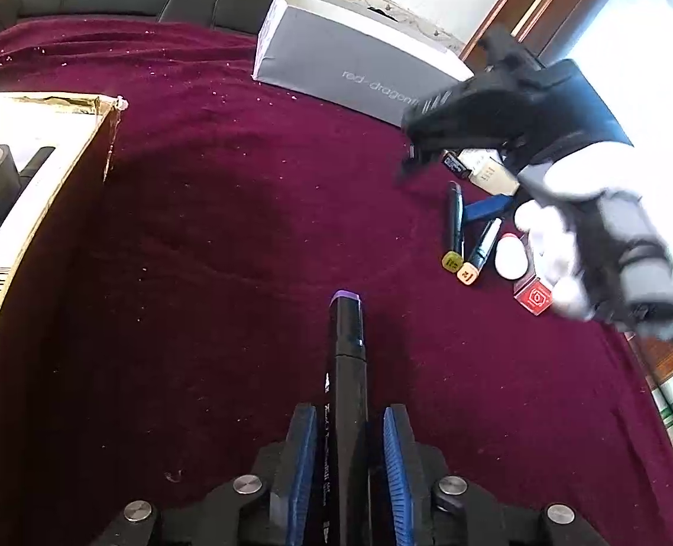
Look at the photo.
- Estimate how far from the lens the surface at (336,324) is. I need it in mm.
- Depth: 141 mm.
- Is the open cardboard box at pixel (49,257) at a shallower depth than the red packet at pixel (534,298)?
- Yes.
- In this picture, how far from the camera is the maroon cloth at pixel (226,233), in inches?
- Around 6.7 in.
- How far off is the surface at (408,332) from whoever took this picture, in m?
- About 0.178 m.
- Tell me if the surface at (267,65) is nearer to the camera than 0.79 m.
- Yes.
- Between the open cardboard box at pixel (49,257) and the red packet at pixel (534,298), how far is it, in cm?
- Around 29.9 cm.
